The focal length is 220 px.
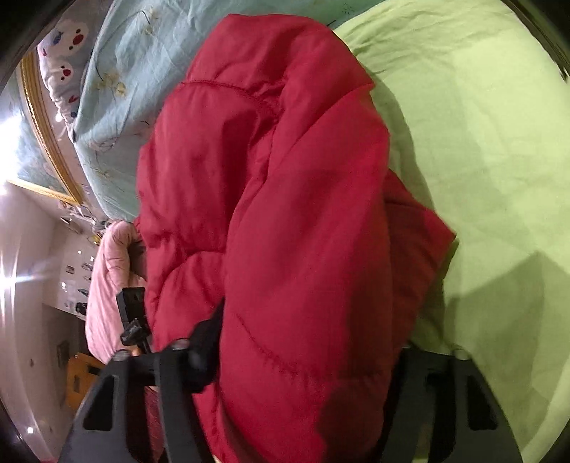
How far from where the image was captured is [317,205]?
0.217ft

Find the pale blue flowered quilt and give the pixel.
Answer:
(118, 89)

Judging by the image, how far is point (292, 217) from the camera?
0.066 m

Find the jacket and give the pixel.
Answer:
(285, 214)

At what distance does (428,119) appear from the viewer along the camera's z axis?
0.082 m

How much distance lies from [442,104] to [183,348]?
0.160 meters

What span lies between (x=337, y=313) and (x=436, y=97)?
11.6 centimetres

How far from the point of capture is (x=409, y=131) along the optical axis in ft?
0.309

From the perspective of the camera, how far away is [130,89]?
0.169m

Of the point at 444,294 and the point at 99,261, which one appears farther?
the point at 99,261

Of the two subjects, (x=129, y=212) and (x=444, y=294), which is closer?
(x=444, y=294)

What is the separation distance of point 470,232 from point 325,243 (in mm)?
63

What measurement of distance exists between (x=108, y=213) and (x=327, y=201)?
88.0cm

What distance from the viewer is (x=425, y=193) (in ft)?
0.283

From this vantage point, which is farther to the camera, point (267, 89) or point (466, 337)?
point (267, 89)

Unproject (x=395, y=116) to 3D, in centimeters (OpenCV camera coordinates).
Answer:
(6.2, -7.4, 10.1)

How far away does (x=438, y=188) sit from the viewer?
8.0 cm

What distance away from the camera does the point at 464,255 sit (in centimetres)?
6.8

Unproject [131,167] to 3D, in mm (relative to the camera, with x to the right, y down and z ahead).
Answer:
(-311, -151, 336)
